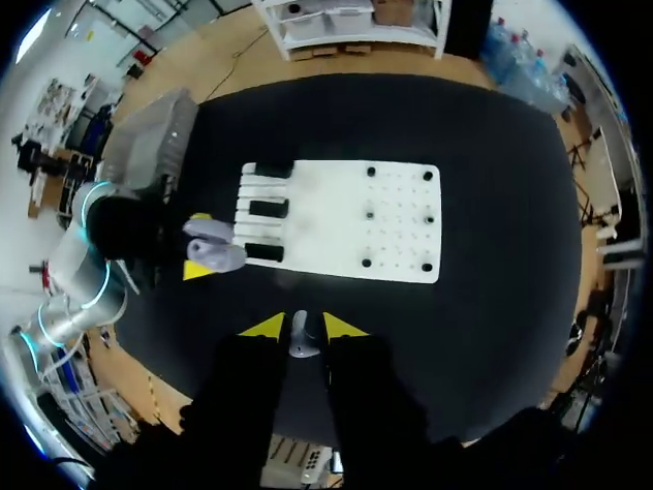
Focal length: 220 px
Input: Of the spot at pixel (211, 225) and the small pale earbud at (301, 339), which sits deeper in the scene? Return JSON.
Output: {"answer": "spot at pixel (211, 225)"}
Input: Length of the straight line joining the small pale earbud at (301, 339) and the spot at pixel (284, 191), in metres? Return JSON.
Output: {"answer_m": 0.241}
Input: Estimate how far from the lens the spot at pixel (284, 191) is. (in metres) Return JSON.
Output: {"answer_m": 0.302}
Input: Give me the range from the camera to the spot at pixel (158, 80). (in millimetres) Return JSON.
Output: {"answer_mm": 1526}
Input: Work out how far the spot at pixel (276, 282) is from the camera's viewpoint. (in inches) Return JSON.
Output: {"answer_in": 12.0}
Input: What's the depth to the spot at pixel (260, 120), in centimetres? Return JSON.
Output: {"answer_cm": 32.8}
